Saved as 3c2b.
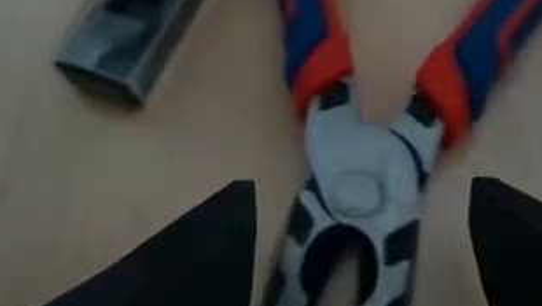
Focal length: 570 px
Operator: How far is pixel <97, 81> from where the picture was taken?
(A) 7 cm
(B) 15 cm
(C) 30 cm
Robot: B
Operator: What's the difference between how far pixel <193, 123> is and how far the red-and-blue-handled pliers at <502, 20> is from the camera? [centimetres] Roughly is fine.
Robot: 2 cm
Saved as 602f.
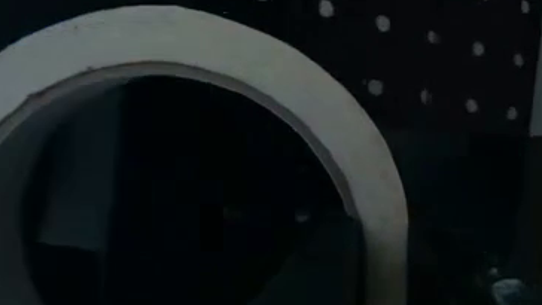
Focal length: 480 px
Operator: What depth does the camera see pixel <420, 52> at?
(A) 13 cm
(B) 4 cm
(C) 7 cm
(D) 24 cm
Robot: D
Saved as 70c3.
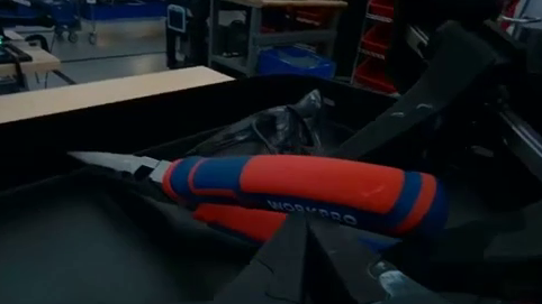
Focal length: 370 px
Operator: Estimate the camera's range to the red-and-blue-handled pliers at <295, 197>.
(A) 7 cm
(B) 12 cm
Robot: B
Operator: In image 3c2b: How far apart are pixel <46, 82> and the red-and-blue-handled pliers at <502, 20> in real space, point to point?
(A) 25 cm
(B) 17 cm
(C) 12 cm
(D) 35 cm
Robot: C
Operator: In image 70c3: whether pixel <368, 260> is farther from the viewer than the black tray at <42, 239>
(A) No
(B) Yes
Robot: A
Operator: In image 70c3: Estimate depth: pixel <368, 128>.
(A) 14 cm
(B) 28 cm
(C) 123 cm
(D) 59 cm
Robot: A
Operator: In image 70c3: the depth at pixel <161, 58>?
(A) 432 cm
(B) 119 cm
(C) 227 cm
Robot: A
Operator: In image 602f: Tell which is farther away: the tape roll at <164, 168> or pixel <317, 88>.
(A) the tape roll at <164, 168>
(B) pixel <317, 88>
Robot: A
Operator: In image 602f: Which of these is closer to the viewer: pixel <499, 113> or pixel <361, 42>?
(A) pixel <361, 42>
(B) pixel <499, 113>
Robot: A
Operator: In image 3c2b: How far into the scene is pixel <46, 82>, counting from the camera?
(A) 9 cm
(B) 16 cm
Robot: B
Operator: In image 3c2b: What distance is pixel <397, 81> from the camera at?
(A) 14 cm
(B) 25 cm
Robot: A
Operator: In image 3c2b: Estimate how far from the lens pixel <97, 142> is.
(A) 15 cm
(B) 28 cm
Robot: A
